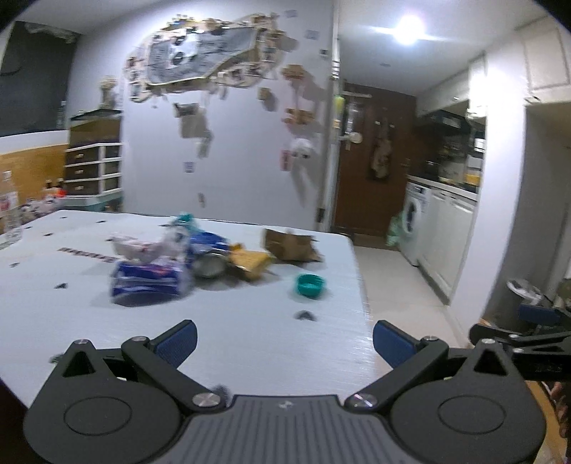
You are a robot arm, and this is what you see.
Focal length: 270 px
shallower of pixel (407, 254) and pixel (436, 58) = pixel (436, 58)
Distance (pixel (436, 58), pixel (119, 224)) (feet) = 8.0
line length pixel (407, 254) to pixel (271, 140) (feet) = 7.2
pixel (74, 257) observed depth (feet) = 1.5
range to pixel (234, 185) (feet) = 4.2
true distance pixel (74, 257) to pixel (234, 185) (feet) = 3.0
